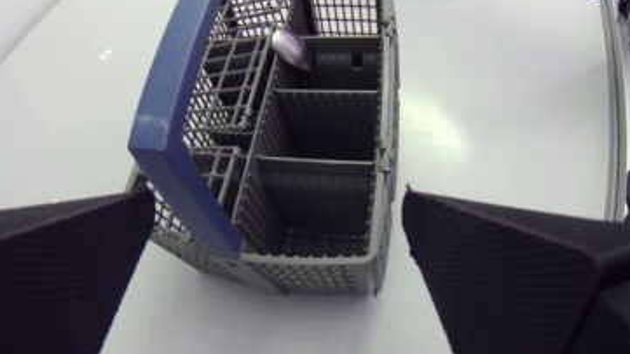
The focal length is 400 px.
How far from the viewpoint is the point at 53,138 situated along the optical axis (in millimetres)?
415

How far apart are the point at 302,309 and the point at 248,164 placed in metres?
0.134

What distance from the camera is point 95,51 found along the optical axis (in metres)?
0.481

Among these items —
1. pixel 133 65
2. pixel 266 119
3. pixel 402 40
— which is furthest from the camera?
pixel 133 65

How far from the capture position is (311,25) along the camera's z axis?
0.319 metres

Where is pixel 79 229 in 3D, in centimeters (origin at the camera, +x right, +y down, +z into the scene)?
(-4.4, 1.2, 6.6)

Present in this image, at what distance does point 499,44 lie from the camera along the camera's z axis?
380mm

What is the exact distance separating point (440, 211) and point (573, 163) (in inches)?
11.83

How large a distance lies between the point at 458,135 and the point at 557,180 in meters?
0.103

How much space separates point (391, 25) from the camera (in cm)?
25.9

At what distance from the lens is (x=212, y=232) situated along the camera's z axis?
173 millimetres

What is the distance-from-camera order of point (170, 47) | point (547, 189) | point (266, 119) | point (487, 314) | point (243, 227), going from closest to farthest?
point (487, 314) → point (170, 47) → point (243, 227) → point (266, 119) → point (547, 189)

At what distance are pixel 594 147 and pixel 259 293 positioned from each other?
1.069 ft

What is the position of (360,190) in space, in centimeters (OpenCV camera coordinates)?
(2.8, 0.9, 24.3)

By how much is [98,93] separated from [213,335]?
33.4 cm

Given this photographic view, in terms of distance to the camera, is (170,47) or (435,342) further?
(435,342)

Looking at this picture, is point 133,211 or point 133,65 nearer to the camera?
point 133,211

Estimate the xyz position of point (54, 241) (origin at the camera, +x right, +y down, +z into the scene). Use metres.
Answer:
(-0.045, 0.014, 0.059)

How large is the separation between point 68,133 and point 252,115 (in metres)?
0.312

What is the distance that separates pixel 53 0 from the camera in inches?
23.14

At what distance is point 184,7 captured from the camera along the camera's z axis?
0.141 metres

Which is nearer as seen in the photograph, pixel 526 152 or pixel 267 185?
pixel 267 185

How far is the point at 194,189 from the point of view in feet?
0.483
